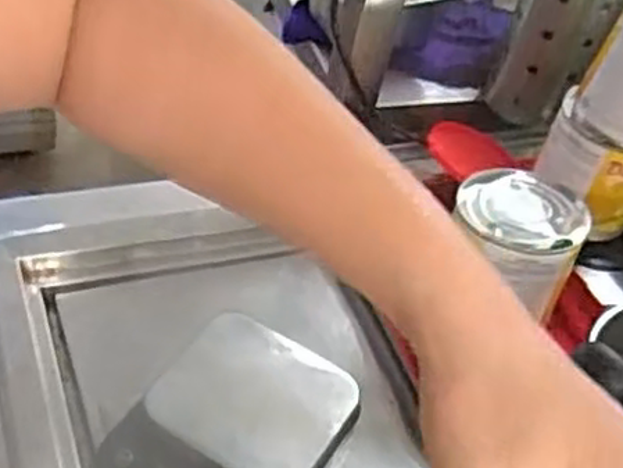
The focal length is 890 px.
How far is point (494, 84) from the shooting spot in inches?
40.55

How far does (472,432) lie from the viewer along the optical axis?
0.292 metres

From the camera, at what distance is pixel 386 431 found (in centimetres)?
75.6

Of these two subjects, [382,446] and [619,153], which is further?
[619,153]

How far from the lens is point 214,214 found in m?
0.826

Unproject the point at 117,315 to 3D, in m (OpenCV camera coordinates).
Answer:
(-0.173, 0.073, 0.783)

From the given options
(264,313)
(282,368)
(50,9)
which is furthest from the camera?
(264,313)

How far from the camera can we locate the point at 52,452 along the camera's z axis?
637 millimetres

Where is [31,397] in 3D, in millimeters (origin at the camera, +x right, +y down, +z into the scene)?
(-217, 127, 665)

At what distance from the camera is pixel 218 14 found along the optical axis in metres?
0.326

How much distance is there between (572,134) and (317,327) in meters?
0.280

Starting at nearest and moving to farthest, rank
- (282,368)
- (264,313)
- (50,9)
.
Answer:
(50,9), (282,368), (264,313)

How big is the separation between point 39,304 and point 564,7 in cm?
57.9

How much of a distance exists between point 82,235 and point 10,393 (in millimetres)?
180

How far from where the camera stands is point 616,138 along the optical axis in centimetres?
81.2

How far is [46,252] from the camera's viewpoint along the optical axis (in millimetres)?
774

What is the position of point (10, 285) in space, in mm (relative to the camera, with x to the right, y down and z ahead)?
(-258, 43, 740)

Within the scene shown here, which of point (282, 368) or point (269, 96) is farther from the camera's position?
point (282, 368)

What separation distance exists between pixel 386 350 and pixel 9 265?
340 mm

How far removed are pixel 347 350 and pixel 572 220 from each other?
20.8 centimetres

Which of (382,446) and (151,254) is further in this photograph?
(151,254)

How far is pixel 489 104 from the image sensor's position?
3.405ft

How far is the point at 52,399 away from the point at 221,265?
220 mm
